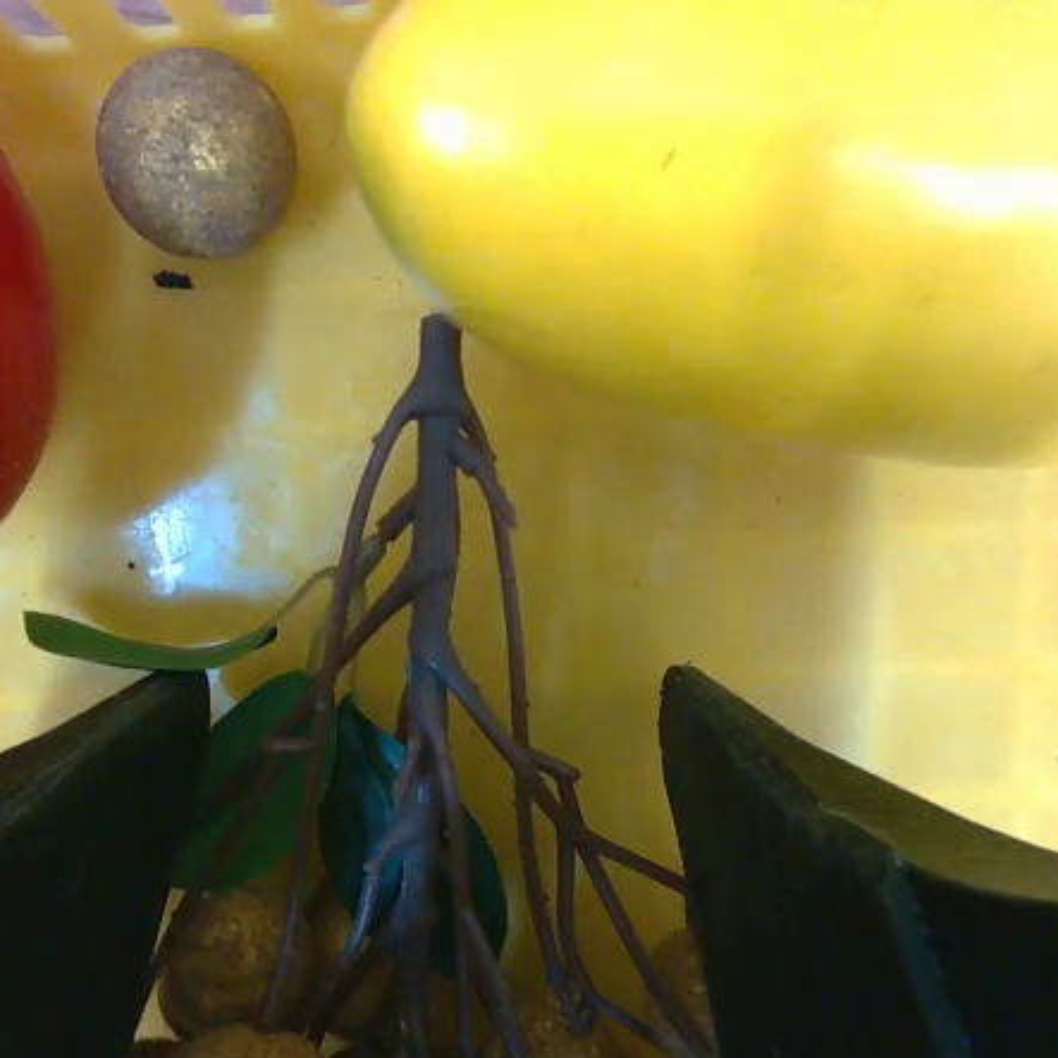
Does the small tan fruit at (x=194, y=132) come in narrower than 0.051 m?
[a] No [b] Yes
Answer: [b] Yes
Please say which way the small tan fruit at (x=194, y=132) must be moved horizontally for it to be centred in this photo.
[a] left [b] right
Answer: [b] right
